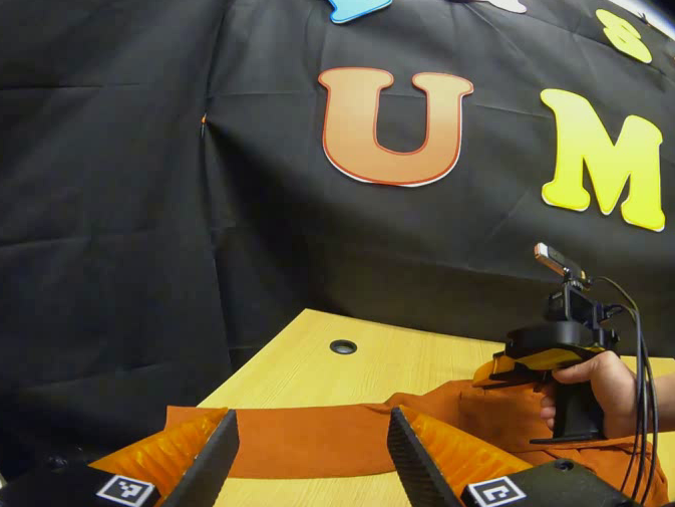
- I'd like the distance from the camera to the surface at [84, 168].
[1] 1746mm
[2] 1106mm
[3] 444mm
[4] 701mm
- 3
- the surface at [524, 417] vs the surface at [120, 298], which is further away
[1] the surface at [524, 417]
[2] the surface at [120, 298]
- 2
- hey which is further back, the surface at [90, 186] or the surface at [259, 261]
[1] the surface at [259, 261]
[2] the surface at [90, 186]
- 1
- Please report the distance between the lens and the surface at [264, 463].
[1] 93mm
[2] 159mm
[3] 271mm
- 3
